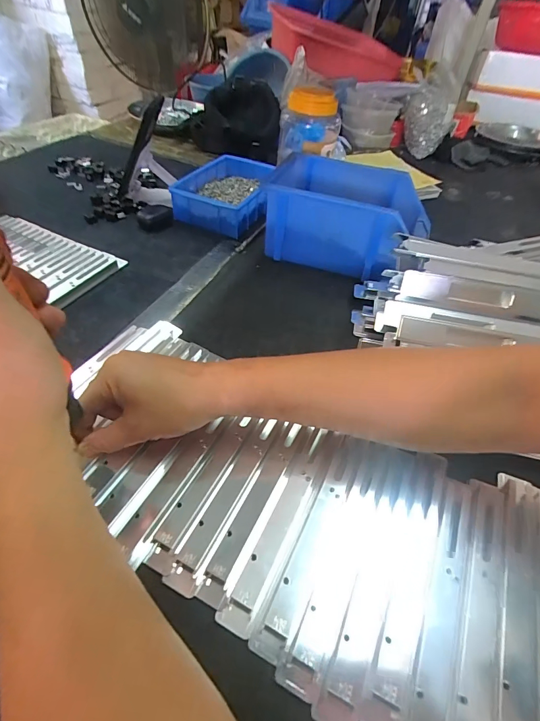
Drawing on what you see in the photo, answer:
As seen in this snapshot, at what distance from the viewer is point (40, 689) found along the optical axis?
0.483 feet

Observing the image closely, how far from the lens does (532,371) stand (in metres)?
0.259

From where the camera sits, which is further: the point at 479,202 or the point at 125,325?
the point at 479,202

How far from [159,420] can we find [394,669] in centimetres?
23.4

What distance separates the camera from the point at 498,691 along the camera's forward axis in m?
0.229

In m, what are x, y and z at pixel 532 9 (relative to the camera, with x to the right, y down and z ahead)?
(0.623, -0.832, 0.866)

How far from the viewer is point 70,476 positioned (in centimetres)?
19.2

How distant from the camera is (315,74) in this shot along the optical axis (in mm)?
848

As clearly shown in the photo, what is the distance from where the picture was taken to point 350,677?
0.237m

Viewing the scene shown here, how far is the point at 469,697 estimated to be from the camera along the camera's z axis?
0.743ft

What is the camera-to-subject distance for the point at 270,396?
29.4 cm

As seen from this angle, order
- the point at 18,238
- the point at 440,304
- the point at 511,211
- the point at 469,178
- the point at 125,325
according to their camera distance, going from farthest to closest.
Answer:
the point at 469,178 → the point at 511,211 → the point at 18,238 → the point at 125,325 → the point at 440,304

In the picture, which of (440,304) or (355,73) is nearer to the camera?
(440,304)

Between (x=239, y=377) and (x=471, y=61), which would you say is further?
(x=471, y=61)

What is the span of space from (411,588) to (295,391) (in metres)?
0.167

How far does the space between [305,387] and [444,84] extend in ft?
3.541

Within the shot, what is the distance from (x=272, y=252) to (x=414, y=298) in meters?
0.246

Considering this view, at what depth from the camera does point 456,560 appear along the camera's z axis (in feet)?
0.915

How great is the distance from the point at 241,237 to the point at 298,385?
1.304 feet

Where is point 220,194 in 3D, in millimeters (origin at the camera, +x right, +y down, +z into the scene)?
(-89, -297, 652)

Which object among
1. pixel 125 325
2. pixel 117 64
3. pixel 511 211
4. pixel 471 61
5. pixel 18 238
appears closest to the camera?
pixel 125 325

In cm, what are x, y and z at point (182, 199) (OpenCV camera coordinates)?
(-14.2, -26.0, 58.9)

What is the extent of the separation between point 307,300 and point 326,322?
4.9cm
